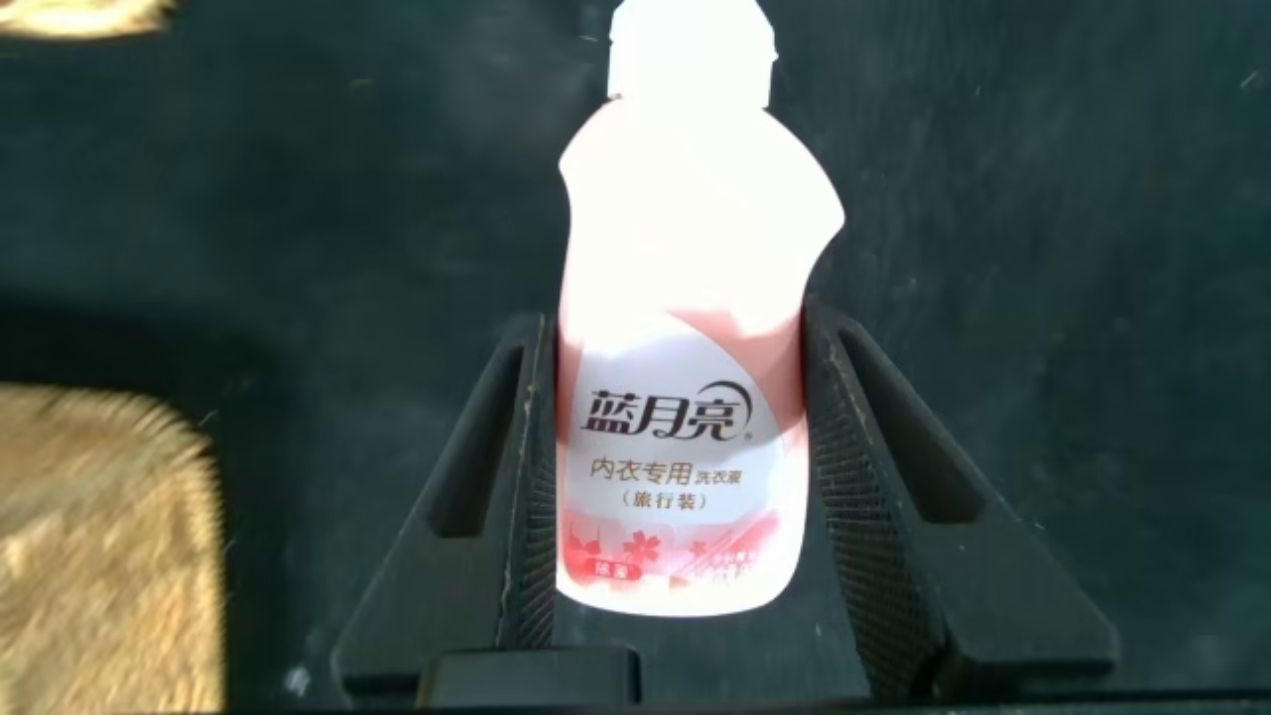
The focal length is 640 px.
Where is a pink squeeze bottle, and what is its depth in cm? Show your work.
Location: (704, 201)
Opposite edges: (560, 305), (798, 309)
Size in the image = sqrt((798 - 560)^2 + (309 - 305)^2) = 238 px
True size: about 4.2 cm
Distance = focal length * true size / size in the image = 640 * 4.2 / 238 = 11.3 cm
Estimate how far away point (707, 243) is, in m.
0.105
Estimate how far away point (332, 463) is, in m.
0.180
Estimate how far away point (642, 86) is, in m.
0.108
